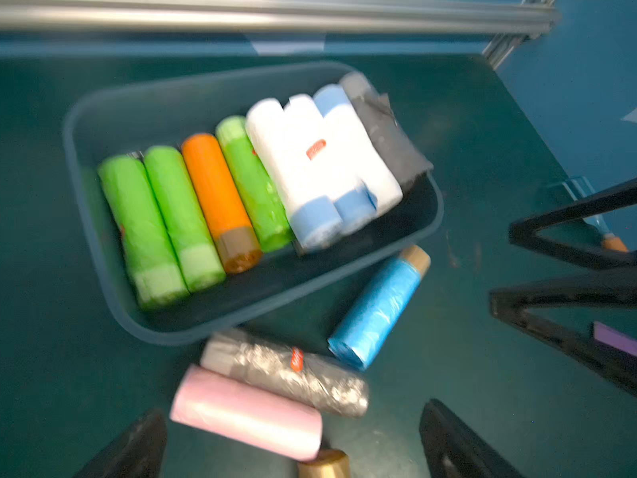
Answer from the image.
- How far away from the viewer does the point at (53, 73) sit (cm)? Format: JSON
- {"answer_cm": 31.4}
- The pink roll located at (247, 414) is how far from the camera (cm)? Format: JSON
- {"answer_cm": 20.9}
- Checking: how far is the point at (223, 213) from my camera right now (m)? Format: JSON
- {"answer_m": 0.266}
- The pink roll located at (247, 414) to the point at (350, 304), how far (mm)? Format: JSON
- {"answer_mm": 157}
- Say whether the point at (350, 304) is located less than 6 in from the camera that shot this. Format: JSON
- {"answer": false}
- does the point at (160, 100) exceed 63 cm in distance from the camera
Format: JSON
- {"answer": false}
